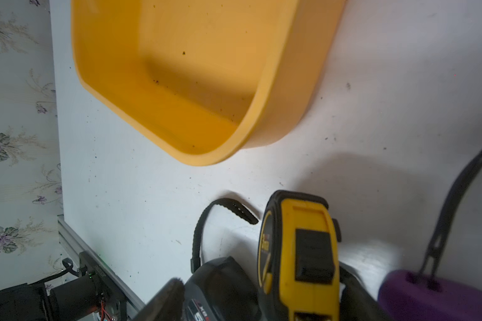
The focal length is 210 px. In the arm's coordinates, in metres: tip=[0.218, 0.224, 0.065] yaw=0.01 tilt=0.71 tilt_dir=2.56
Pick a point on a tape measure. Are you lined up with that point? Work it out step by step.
Tape measure: at (299, 272)
Where the gripper would land if it went straight down: (311, 243)
Error right in the image ≈ 0.020 m (measured in the arm's xy plane; from this camera angle, the point appears left of the landing spot)
Error up in the image ≈ 0.017 m (measured in the arm's xy plane; from this camera angle, the point appears below the landing spot)
Image right, in the arm's axes = (cos(yaw), sin(yaw)) = (cos(0.01), sin(0.01)) = (1.000, 0.010)
Image up, in the arm's axes = (-sin(yaw), cos(yaw)) = (-0.010, 1.000)
Move = error right * image right + error up * image up = 0.020 * (1.000, 0.010) + 0.017 * (-0.010, 1.000) = (0.020, 0.017) m
Target = tip + move = (0.218, 0.224) + (0.020, 0.017) = (0.238, 0.241) m
Distance to move = sqrt(0.020^2 + 0.017^2) = 0.026 m
Lined up (within 0.02 m)? 0.026 >= 0.02, so no
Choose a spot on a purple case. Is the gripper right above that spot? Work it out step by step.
Purple case: at (458, 316)
Where the gripper would land if it went straight down: (311, 243)
Error right in the image ≈ 0.070 m
Error up in the image ≈ 0.000 m
Image right, in the arm's axes = (cos(yaw), sin(yaw)) = (cos(0.01), sin(0.01)) = (1.000, 0.010)
Image up, in the arm's axes = (-sin(yaw), cos(yaw)) = (-0.010, 1.000)
Move = error right * image right + error up * image up = 0.070 * (1.000, 0.010) + 0.000 * (-0.010, 1.000) = (0.070, 0.001) m
Target = tip + move = (0.218, 0.224) + (0.070, 0.001) = (0.288, 0.225) m
Distance to move = sqrt(0.070^2 + 0.001^2) = 0.070 m
Lined up (within 0.02 m)? 0.070 >= 0.02, so no
